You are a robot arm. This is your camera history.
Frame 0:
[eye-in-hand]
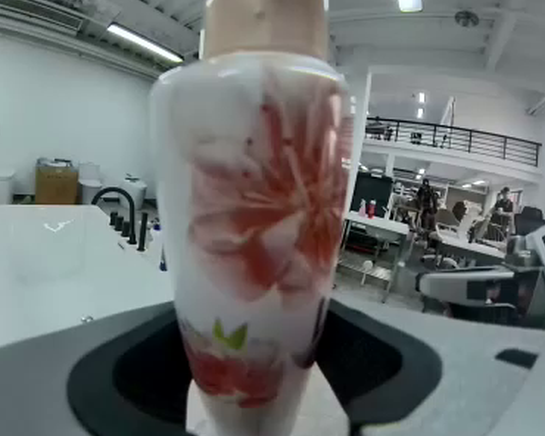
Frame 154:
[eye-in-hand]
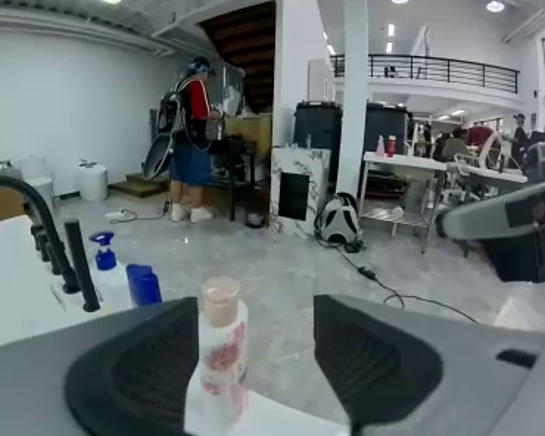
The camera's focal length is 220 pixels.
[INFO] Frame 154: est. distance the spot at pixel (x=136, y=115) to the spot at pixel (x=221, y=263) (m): 3.44
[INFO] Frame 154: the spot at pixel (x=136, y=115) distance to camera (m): 3.31
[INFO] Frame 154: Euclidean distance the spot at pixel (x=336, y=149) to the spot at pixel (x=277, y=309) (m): 1.91
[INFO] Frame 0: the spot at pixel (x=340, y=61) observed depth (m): 2.46
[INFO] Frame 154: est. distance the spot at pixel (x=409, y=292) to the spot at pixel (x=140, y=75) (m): 4.80
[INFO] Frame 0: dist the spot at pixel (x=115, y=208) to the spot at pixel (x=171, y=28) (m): 2.91
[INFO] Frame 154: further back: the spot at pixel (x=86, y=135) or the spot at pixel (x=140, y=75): spot at pixel (x=140, y=75)
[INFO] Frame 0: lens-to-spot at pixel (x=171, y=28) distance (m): 2.10
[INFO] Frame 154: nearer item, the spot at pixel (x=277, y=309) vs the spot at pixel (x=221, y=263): spot at pixel (x=277, y=309)
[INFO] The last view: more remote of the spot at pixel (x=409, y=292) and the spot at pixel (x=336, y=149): spot at pixel (x=336, y=149)
